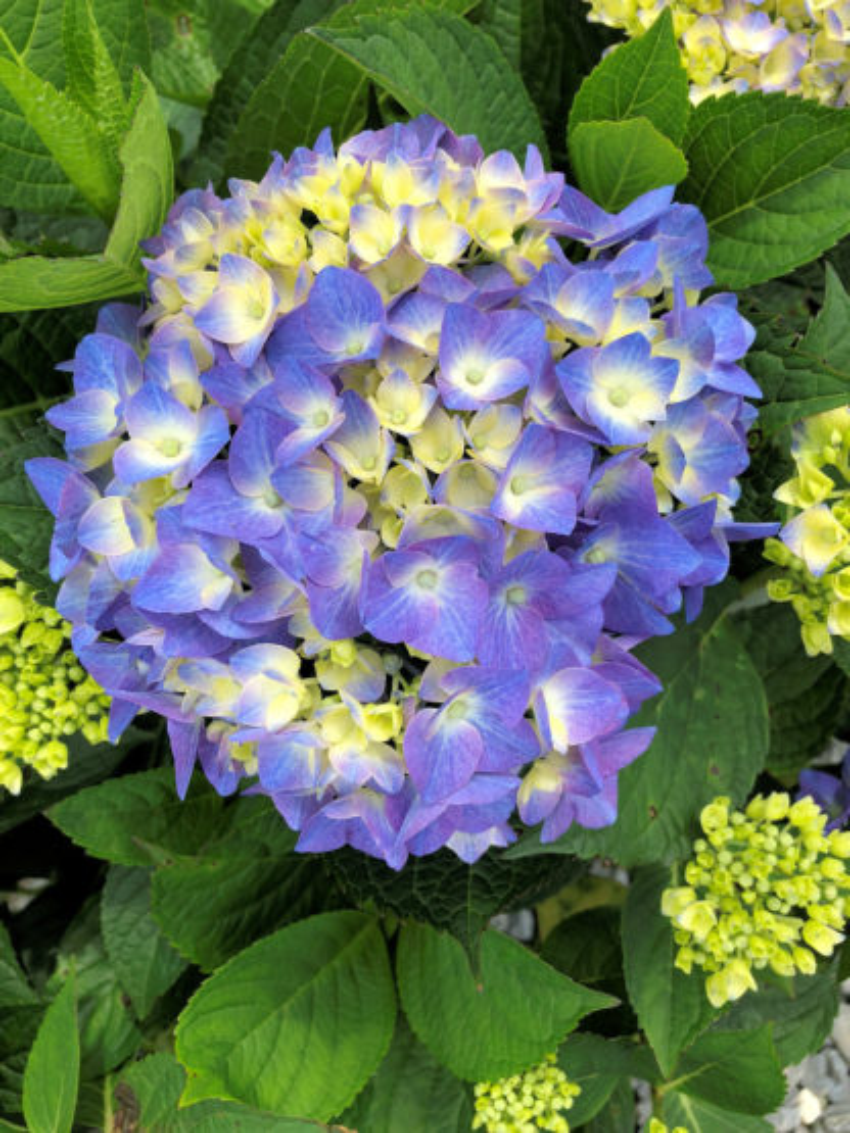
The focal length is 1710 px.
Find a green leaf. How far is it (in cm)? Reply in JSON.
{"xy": [683, 744], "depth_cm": 43.0}
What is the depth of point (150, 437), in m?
0.348
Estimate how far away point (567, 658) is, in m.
0.342
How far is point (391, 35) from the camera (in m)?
0.371
